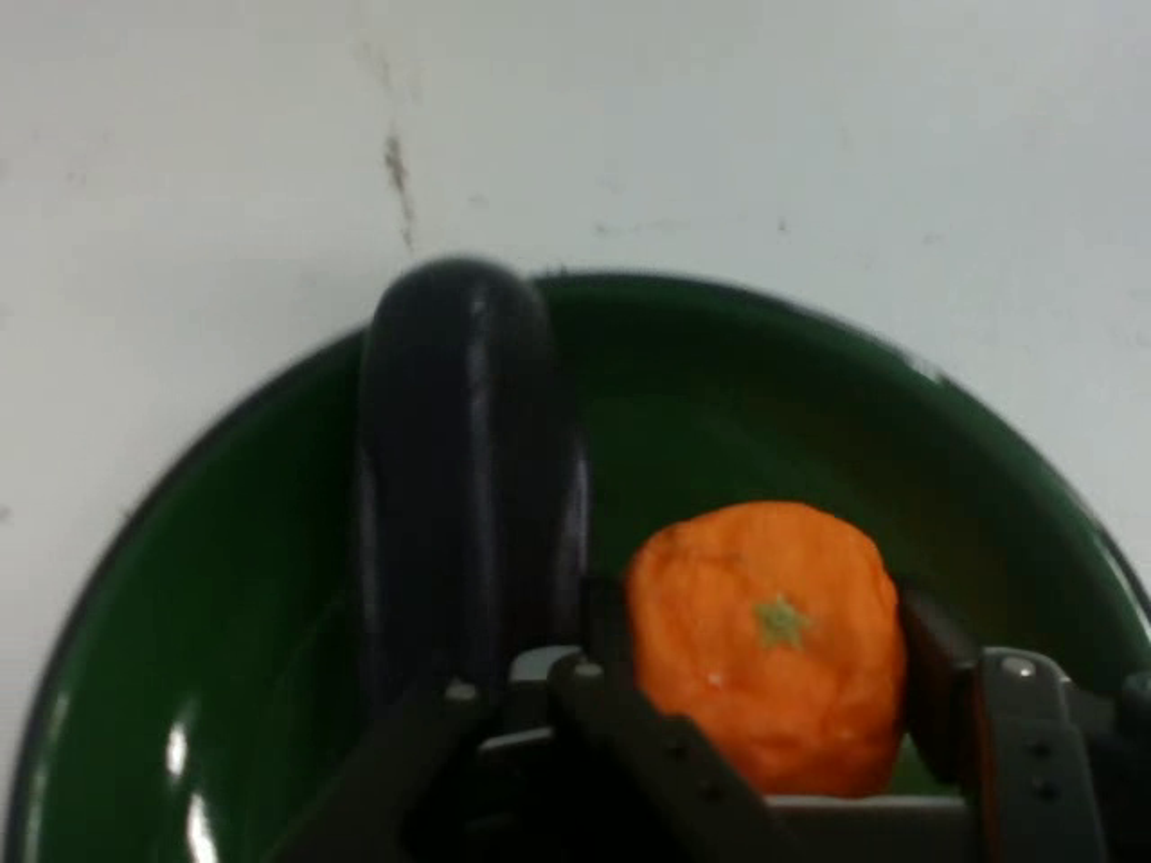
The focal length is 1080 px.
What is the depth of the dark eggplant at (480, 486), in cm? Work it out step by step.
Actual size ≈ 4.2 cm
Edges: (356, 486), (587, 486)
Size in the image = 587 - 356 = 231 px
Depth = focal length * actual size / size in the image = 1080 * 4.2 / 231 = 19.6 cm
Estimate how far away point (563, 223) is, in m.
0.295
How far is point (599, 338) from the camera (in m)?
0.249
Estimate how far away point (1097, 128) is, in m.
0.304
